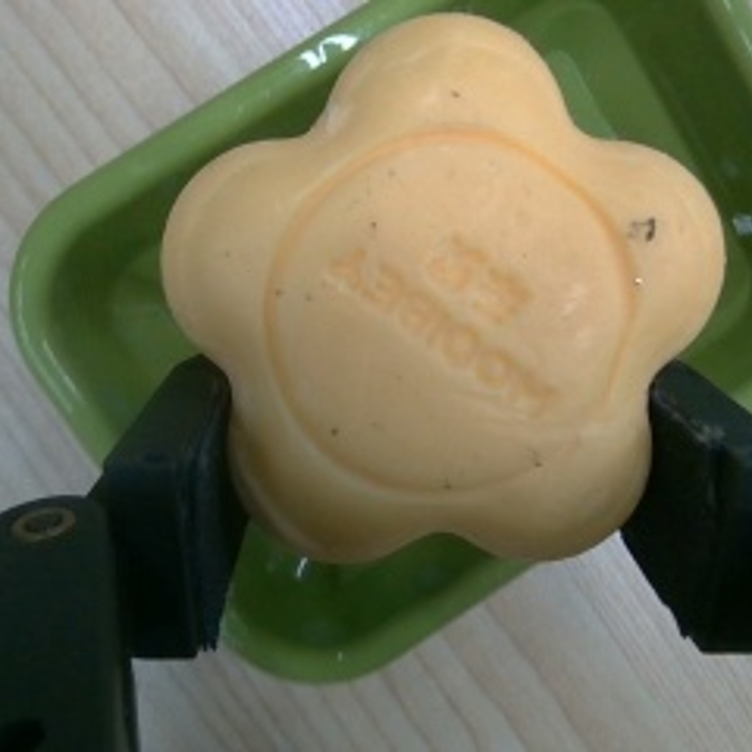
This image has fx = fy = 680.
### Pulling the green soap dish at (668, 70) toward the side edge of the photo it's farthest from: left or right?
Left

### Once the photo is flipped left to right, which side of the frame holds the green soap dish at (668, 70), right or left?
Left

